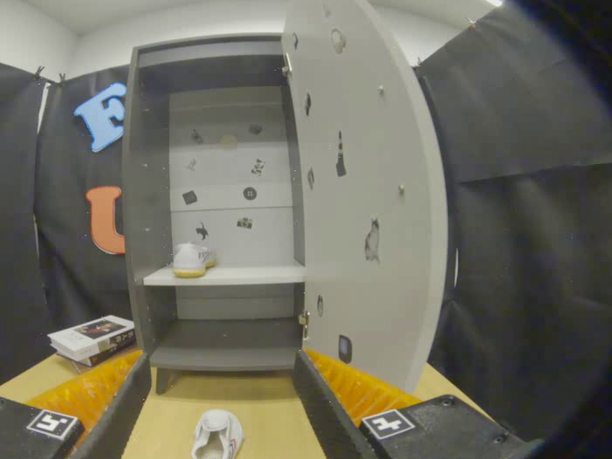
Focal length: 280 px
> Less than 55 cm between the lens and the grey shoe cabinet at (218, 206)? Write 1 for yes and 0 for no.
0
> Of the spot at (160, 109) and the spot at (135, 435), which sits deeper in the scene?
The spot at (160, 109).
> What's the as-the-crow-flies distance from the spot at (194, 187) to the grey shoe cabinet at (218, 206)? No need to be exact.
10 cm.
